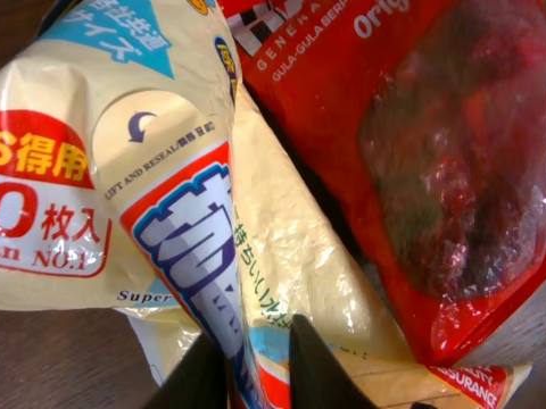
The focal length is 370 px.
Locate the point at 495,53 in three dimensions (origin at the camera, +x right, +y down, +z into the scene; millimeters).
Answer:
(60, -41, 101)

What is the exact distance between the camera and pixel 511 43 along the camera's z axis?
0.325 ft

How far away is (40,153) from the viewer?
75 millimetres

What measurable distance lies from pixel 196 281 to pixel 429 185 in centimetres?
7.4

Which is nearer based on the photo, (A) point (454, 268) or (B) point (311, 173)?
(A) point (454, 268)

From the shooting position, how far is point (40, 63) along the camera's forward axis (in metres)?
0.07

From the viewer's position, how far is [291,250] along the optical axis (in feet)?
0.40

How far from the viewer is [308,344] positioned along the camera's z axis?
7.9cm

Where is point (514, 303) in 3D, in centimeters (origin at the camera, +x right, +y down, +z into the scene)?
(7.3, 3.0, 11.3)

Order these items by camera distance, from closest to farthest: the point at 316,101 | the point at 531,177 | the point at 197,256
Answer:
the point at 197,256, the point at 531,177, the point at 316,101

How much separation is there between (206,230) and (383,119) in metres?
0.07

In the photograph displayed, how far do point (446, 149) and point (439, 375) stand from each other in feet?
0.22

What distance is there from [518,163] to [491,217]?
0.053 ft

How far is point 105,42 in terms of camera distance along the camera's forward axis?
2.91 inches

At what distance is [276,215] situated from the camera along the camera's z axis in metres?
0.12

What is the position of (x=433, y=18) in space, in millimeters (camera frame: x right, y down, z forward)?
(47, -54, 108)

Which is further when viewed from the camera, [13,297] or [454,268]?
[454,268]

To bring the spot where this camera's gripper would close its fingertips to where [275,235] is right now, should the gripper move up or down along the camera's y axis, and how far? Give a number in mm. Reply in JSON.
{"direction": "up", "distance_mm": 24}

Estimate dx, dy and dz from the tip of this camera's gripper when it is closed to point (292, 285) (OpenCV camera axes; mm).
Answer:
(10, -8, 26)

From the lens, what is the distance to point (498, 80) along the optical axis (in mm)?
101

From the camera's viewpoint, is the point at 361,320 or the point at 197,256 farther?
the point at 361,320

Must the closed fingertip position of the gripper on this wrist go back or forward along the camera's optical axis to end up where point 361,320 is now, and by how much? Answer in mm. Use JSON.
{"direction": "forward", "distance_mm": 24}

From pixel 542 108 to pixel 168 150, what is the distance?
0.314 feet

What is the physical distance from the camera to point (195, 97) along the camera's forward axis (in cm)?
7.8

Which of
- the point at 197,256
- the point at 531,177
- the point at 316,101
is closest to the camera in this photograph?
the point at 197,256

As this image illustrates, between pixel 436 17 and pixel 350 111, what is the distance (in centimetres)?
3.5

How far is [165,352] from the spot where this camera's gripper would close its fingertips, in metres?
0.04
